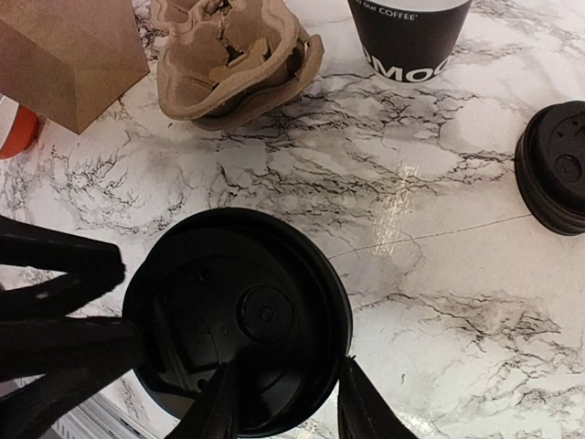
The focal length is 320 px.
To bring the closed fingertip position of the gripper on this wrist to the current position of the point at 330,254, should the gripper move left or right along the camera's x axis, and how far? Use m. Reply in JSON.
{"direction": "right", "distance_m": 0.029}

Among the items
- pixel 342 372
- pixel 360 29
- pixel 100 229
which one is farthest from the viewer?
pixel 100 229

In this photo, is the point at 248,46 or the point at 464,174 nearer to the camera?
the point at 464,174

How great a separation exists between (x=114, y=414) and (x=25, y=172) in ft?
1.16

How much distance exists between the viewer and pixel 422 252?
0.629 feet

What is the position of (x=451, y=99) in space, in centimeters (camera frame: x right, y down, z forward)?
(12.3, -8.7, 20.1)

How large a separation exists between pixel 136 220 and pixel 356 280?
0.637 ft

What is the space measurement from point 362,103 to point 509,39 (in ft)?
0.50

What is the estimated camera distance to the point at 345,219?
0.689 feet

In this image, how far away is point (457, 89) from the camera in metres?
0.20

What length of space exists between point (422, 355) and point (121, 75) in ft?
1.21

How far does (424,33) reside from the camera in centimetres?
13.9

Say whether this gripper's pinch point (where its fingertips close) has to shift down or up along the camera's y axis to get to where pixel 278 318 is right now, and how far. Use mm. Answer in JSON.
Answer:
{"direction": "up", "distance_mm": 21}

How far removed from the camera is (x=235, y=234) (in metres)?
0.10

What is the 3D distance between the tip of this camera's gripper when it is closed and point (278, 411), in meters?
0.01

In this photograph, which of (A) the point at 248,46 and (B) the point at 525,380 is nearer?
(B) the point at 525,380

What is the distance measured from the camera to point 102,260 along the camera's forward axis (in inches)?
3.15

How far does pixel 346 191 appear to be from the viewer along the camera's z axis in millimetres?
213

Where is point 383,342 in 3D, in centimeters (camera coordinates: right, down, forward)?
(6.5, 8.2, 18.9)

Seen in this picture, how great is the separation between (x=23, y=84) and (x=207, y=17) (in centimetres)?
19.7

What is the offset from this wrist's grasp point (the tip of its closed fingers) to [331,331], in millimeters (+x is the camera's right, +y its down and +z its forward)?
(14, -16, 1)

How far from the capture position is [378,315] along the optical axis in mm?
193

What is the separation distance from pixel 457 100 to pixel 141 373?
0.834ft

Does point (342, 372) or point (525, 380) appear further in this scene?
point (525, 380)

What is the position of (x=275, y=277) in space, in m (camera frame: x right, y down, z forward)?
(-0.003, 0.018, 0.093)

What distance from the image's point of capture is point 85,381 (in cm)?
5.7

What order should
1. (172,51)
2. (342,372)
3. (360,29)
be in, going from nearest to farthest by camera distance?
(342,372) < (360,29) < (172,51)
